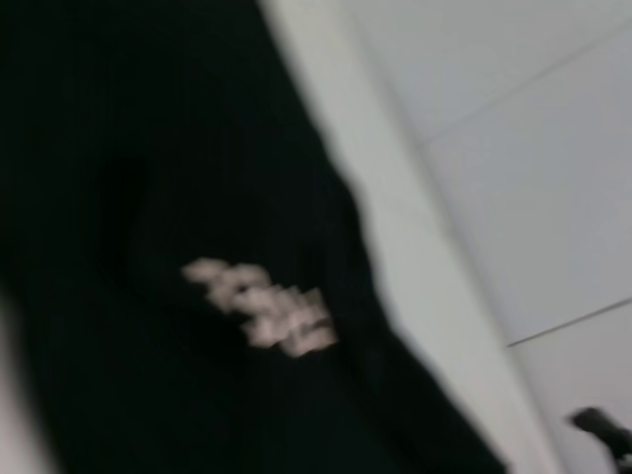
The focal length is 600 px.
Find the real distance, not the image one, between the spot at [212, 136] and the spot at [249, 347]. 16.8cm
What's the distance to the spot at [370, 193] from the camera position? 71.5cm
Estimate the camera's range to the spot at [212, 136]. 44.5cm
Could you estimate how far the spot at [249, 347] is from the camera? 36.2cm
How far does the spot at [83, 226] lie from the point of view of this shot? 29.3cm
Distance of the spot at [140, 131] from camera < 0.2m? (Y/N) N
